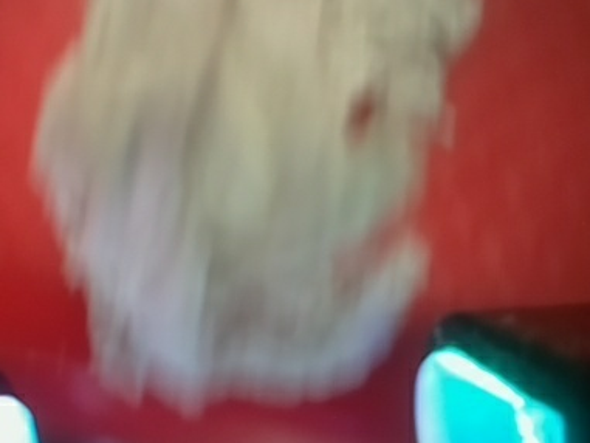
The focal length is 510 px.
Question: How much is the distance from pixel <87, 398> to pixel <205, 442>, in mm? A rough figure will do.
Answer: About 22 mm.

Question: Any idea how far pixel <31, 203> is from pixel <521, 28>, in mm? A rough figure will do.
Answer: About 86 mm.

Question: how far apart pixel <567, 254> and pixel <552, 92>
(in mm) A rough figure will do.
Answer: About 28 mm.

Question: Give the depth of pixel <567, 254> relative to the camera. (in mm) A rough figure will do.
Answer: About 94 mm.

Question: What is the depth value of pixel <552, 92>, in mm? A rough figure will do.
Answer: About 90 mm.

